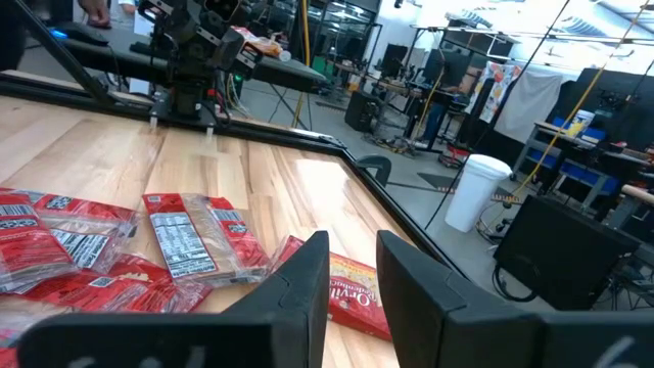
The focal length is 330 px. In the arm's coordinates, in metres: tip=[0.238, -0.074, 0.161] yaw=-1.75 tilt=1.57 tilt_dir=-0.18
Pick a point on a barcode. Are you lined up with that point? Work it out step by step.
Barcode: at (16, 209)
Where the gripper would land if lowered vertically: below the image
Gap right in the image ≈ -0.265 m
Gap up in the image ≈ 0.184 m
Image right, in the arm's axes = (cos(yaw), sin(yaw)) = (cos(-1.75), sin(-1.75)) = (-0.178, -0.984)
Image up, in the arm's axes = (-sin(yaw), cos(yaw)) = (0.984, -0.178)
Move = gap right * image right + gap up * image up = -0.265 * (-0.178, -0.984) + 0.184 * (0.984, -0.178) = (0.228, 0.228) m
Goal = tip + move = (0.238, -0.074) + (0.228, 0.228) = (0.466, 0.154) m
Length of the move = sqrt(0.228^2 + 0.228^2) = 0.322 m
Lined up (within 0.02 m)? 0.322 >= 0.02, so no
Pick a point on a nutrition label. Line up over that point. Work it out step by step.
Nutrition label: at (189, 261)
Where the gripper would land if lowered vertically: below the image
Gap right in the image ≈ -0.100 m
Gap up in the image ≈ 0.181 m
Image right, in the arm's axes = (cos(yaw), sin(yaw)) = (cos(-1.75), sin(-1.75)) = (-0.178, -0.984)
Image up, in the arm's axes = (-sin(yaw), cos(yaw)) = (0.984, -0.178)
Move = gap right * image right + gap up * image up = -0.100 * (-0.178, -0.984) + 0.181 * (0.984, -0.178) = (0.196, 0.066) m
Goal = tip + move = (0.238, -0.074) + (0.196, 0.066) = (0.434, -0.008) m
Length of the move = sqrt(0.196^2 + 0.066^2) = 0.207 m
Lined up already (within 0.02 m)? 0.207 >= 0.02, so no
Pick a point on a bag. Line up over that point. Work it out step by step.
Bag: at (215, 255)
Where the gripper would land if lowered vertically: below the image
Gap right in the image ≈ -0.082 m
Gap up in the image ≈ 0.205 m
Image right, in the arm's axes = (cos(yaw), sin(yaw)) = (cos(-1.75), sin(-1.75)) = (-0.178, -0.984)
Image up, in the arm's axes = (-sin(yaw), cos(yaw)) = (0.984, -0.178)
Move = gap right * image right + gap up * image up = -0.082 * (-0.178, -0.984) + 0.205 * (0.984, -0.178) = (0.216, 0.044) m
Goal = tip + move = (0.238, -0.074) + (0.216, 0.044) = (0.454, -0.030) m
Length of the move = sqrt(0.216^2 + 0.044^2) = 0.220 m
Lined up already (within 0.02 m)? 0.220 >= 0.02, so no
